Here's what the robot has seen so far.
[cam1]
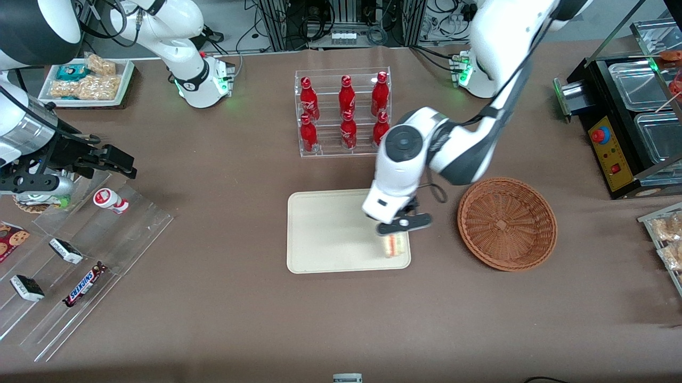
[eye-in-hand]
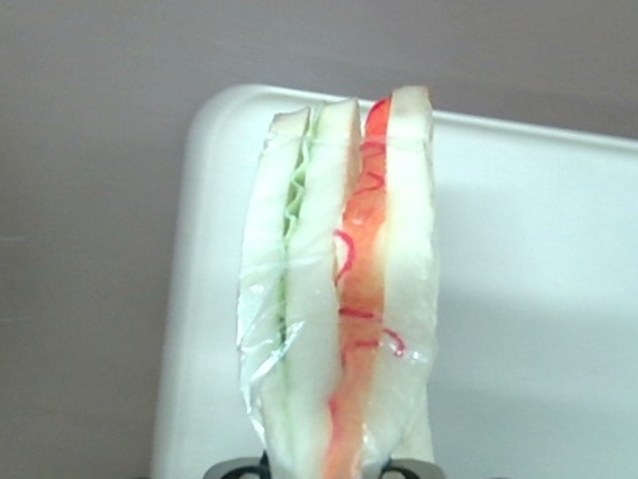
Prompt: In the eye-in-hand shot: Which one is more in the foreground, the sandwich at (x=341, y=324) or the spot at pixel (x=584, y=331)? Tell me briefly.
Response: I'd say the sandwich at (x=341, y=324).

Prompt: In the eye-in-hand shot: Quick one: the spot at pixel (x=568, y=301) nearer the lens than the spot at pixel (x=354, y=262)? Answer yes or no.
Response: No.

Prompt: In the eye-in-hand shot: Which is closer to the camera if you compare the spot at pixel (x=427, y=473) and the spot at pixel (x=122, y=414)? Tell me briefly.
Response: The spot at pixel (x=427, y=473) is closer to the camera.

